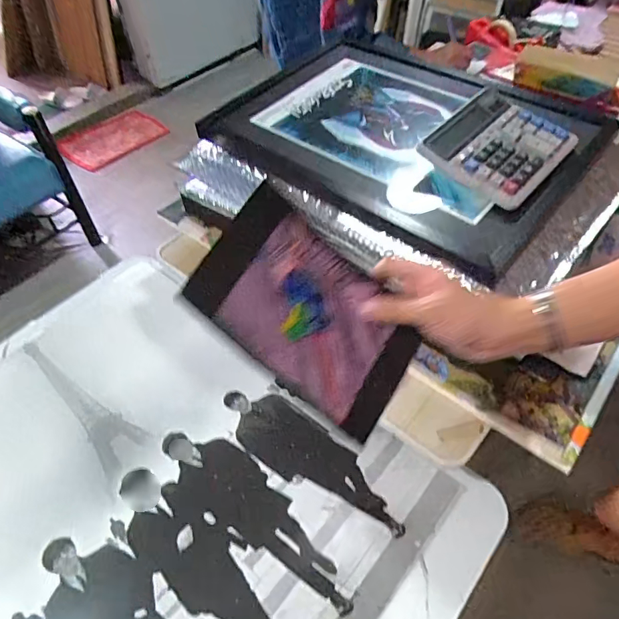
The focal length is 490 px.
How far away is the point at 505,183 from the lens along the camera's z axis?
0.636 meters

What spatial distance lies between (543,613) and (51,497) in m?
1.053

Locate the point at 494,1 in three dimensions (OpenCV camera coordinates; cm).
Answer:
(91.2, -151.9, 239.8)

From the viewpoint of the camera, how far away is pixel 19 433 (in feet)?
2.493

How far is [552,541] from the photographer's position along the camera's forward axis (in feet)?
3.747

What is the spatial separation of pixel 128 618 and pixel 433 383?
0.458 m

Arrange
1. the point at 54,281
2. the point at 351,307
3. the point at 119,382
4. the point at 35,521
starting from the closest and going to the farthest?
the point at 351,307 → the point at 35,521 → the point at 119,382 → the point at 54,281

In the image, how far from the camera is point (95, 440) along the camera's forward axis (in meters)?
0.712

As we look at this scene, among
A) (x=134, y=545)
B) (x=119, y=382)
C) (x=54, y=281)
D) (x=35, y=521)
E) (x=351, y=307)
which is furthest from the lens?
(x=54, y=281)

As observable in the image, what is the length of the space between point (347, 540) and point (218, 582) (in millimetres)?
162

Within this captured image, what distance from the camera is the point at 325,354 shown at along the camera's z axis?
41.7cm

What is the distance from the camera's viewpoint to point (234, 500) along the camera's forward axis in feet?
2.083

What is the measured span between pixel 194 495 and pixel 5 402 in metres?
0.377

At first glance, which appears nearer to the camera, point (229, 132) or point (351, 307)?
point (351, 307)

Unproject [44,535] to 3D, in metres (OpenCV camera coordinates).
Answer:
(-0.352, 0.299, 0.645)

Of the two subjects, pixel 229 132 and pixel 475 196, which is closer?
pixel 475 196

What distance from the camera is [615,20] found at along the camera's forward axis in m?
1.484

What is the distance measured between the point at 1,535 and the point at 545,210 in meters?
0.863

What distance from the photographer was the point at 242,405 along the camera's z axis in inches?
28.46

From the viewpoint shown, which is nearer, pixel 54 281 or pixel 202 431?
pixel 202 431

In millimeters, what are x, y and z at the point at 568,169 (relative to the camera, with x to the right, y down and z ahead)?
(363, -196, 680)

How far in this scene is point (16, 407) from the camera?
77.9 centimetres

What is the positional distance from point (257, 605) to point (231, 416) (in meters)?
0.249
